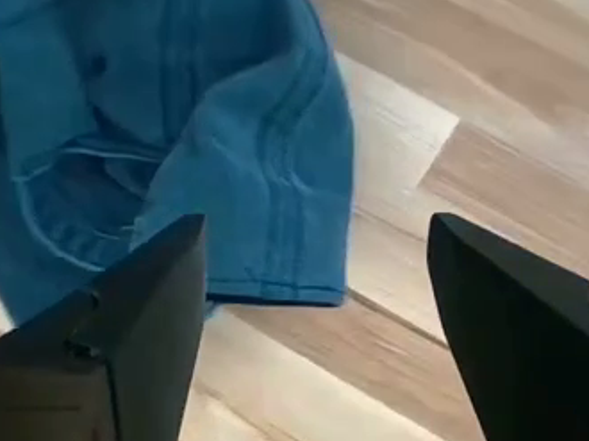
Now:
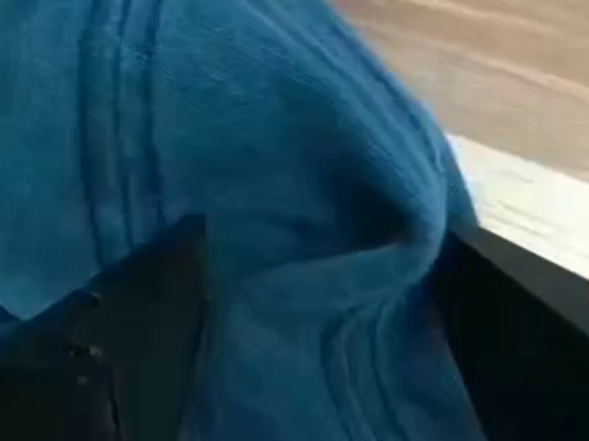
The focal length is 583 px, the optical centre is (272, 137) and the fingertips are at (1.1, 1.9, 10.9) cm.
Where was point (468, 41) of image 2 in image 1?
[370, 14]
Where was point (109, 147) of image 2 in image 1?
[176, 12]
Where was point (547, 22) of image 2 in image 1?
[404, 8]
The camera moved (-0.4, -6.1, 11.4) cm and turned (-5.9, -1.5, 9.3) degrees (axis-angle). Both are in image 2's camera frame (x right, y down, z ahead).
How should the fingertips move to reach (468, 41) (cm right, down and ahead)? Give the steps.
Same point in image 1: (370, 14)
Lens distortion: small
Corrected for the turn = (370, 14) rotated by (5.9, 1.5, -9.3) degrees = (362, -67)
Disparity in y = -67 - 41 = -108 px
Pixels from centre = -67 - 137 = -204 px
Depth = (focal length × move down - pixels from centre × move ahead) / disparity = (583 × (-6.1) - (-204) × 11.4) / (-108) = (-3556.3 - (-2325.6)) / (-108) = -1230.7 / (-108) = 11.4 cm
Right of the camera = (x - centre x) × depth / focal length = (468 - 272) × 11.4 / 583 = 3.8 cm
Down from the camera = (y - centre y) × depth / focal length = (41 - 137) × 11.4 / 583 = -1.9 cm
From the fingertips = (right, down, depth) - fingertips = (3.8, -1.9, 11.4) - (1.1, 1.9, 10.9) = (2.7, -3.8, 0.5) cm
Between the fingers? no
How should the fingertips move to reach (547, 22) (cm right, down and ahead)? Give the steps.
Same point in image 1: (404, 8)
Lens distortion: small
Corrected for the turn = (404, 8) rotated by (5.9, 1.5, -9.3) degrees = (396, -79)
Disparity in x = 396 - 547 = -151 px
Pixels from centre = 396 - 272 = 124 px
Depth = (focal length × move right - pixels from centre × move ahead) / disparity = (583 × (-0.4) - 124 × 11.4) / (-151) = (-233.2 - 1413.6) / (-151) = -1646.8 / (-151) = 10.9 cm
Right of the camera = (x - centre x) × depth / focal length = (547 - 272) × 10.9 / 583 = 5.1 cm
Down from the camera = (y - centre y) × depth / focal length = (22 - 137) × 10.9 / 583 = -2.2 cm
From the fingertips = (right, down, depth) - fingertips = (5.1, -2.2, 10.9) - (1.1, 1.9, 10.9) = (4.0, -4.1, 0.0) cm
Between the fingers? no
